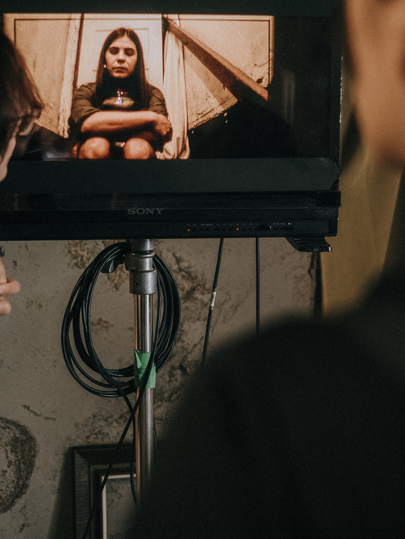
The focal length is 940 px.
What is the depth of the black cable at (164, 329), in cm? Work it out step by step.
Edge pixels: (120, 242), (120, 396)
Physical size ≈ 25.2 cm
Size in pixels = 396 - 242 = 154 px
Distance = focal length * physical size / size in pixels = 940 * 25.2 / 154 = 153.8 cm
